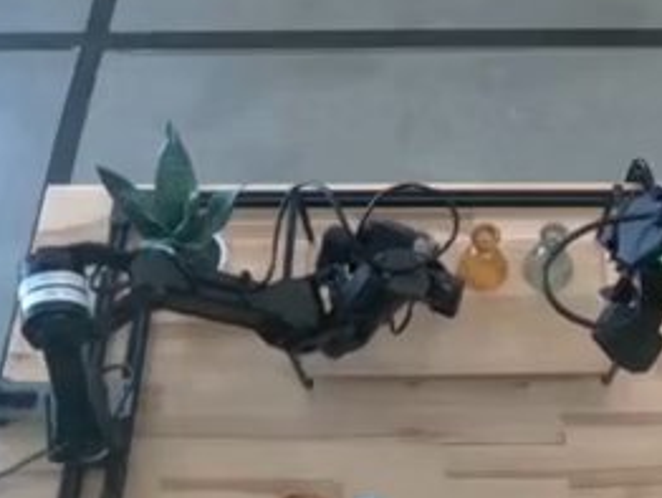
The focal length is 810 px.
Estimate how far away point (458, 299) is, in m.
0.959
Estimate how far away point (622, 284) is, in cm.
76.2
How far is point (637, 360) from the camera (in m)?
0.729
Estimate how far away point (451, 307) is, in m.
0.965
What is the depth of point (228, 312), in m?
0.789
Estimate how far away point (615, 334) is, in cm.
71.8
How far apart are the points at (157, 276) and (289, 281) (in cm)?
16.1
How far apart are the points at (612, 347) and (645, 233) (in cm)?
13.5
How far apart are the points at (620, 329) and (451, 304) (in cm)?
28.4
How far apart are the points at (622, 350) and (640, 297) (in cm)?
5.7
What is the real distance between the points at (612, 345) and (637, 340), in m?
0.024
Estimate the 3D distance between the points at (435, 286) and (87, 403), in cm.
41.1
